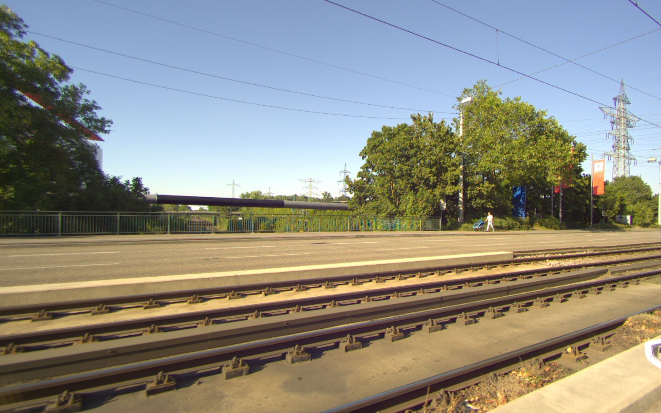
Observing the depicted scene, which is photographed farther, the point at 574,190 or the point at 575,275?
the point at 574,190

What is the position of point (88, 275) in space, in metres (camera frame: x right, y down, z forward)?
(-5.46, 1.43, 7.59)

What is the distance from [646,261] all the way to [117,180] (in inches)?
1117

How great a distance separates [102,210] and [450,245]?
1987cm

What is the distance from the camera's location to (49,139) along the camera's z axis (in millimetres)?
19988

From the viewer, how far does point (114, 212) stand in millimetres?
20803

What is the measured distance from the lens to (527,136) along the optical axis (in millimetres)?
34011

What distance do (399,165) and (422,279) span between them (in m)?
25.0

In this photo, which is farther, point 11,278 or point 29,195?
point 29,195

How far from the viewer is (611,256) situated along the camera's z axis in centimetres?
1398

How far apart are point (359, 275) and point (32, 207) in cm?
1855

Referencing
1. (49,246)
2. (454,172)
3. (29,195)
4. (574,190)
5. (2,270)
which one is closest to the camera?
(2,270)

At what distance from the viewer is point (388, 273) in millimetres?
8553

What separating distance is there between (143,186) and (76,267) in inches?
737

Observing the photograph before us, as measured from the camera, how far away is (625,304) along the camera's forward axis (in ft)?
21.0

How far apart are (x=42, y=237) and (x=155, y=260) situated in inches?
348

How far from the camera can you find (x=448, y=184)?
32143 mm

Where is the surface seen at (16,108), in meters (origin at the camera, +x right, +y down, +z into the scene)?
(-17.81, -5.45, 19.08)

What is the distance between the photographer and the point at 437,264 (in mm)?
10510

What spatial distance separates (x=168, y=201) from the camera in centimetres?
3494

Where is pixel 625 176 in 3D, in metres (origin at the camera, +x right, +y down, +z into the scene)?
(64.95, -7.05, 75.28)

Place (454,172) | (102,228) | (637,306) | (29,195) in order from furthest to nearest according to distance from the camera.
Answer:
(454,172) > (102,228) > (29,195) > (637,306)
